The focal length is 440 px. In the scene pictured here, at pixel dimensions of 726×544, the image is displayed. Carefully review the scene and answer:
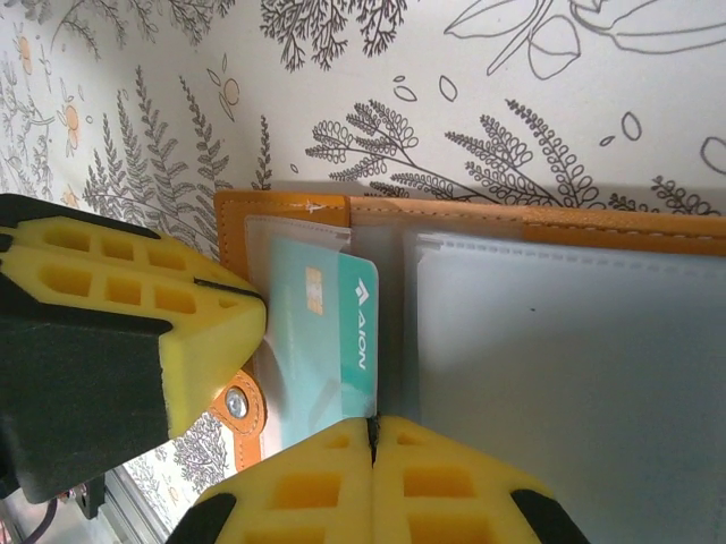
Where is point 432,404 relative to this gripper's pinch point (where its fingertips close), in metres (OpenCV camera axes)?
(0.014, -0.006, 0.005)

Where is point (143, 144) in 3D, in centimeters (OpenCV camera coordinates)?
(-8.6, -4.9, 17.0)

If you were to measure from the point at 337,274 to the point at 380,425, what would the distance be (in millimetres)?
34

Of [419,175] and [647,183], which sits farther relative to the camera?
[419,175]

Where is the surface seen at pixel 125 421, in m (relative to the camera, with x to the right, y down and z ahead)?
(-0.056, 0.035, 0.103)

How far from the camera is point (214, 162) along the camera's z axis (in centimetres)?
14.3

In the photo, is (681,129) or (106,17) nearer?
(681,129)

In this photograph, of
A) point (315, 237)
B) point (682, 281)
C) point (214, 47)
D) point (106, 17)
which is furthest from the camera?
point (106, 17)

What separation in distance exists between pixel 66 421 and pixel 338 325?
6.3cm

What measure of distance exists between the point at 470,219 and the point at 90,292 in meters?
0.083

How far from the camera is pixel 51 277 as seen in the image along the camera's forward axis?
98 mm

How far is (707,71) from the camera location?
0.209 feet

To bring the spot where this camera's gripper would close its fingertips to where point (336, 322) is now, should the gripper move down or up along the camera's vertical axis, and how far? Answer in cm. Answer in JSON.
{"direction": "up", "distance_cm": 2.4}

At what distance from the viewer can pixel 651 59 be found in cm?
6.7

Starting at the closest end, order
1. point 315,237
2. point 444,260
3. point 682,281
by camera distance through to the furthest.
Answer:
point 682,281, point 444,260, point 315,237

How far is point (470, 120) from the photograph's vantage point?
0.087 meters

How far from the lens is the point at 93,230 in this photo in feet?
0.389

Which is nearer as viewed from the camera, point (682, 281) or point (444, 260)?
point (682, 281)

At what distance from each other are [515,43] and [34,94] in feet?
0.840

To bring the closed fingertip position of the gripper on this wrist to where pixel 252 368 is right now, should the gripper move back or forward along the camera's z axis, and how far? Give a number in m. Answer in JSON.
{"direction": "forward", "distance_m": 0.048}

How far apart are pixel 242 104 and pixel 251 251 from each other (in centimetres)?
4.3

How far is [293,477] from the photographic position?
7.0cm

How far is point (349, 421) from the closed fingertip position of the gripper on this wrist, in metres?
0.010

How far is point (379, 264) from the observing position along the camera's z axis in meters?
0.101

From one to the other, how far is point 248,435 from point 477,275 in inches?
4.04

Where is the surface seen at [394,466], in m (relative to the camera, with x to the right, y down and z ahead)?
(0.004, 0.031, 0.071)

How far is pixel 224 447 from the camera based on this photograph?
0.182 metres
